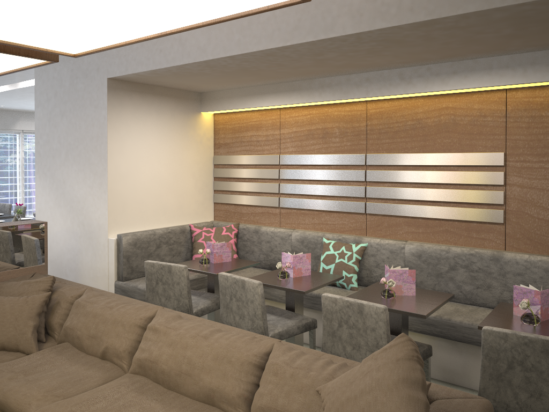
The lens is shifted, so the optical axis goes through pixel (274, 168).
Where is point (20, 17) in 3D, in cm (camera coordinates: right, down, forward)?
(-77, -46, 144)

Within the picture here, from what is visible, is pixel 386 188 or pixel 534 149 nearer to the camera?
pixel 534 149

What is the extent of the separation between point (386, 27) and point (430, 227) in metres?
1.78

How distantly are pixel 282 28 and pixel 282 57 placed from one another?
32 cm

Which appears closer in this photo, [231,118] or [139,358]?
[139,358]

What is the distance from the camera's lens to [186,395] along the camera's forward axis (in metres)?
2.15

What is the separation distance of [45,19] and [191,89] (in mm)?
3252

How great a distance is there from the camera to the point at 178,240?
4.45 meters

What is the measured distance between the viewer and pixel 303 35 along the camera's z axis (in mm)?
2825

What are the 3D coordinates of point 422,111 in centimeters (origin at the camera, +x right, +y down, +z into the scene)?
(116, -45, 370)

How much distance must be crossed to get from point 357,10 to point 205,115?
266 centimetres

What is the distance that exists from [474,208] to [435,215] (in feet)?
0.97

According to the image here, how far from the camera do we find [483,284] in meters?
3.28

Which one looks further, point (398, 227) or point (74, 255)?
point (74, 255)

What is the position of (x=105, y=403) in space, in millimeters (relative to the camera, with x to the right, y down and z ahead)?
(-748, 1036, 2096)

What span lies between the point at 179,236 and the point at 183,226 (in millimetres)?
125

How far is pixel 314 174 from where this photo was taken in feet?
14.1

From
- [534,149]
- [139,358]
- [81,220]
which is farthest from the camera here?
[81,220]

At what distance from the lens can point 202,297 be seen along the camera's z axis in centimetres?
351

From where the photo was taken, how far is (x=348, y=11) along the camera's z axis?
264 centimetres

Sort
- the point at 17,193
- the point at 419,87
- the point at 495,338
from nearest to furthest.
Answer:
the point at 495,338 < the point at 419,87 < the point at 17,193

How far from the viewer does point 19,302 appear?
2792 millimetres

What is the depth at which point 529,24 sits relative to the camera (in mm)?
2463
